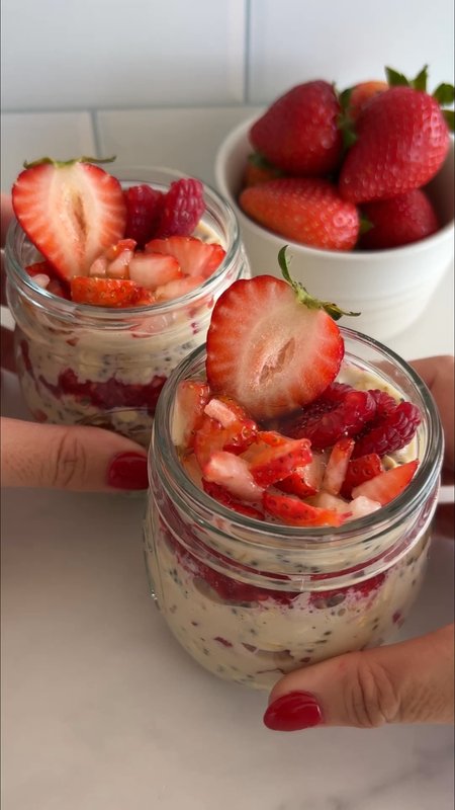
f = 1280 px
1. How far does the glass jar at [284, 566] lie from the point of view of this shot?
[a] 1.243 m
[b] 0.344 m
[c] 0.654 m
[b]
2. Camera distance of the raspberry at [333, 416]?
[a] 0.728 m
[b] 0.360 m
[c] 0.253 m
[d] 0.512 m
[b]
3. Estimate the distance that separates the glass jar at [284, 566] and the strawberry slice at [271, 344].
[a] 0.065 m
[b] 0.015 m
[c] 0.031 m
[a]
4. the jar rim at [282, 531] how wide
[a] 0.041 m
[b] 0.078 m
[b]
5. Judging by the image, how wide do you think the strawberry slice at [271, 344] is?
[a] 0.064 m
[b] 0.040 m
[b]
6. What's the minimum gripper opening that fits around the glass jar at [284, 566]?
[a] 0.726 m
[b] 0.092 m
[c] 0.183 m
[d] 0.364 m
[b]
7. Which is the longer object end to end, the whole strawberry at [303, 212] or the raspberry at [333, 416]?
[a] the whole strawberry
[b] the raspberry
[a]
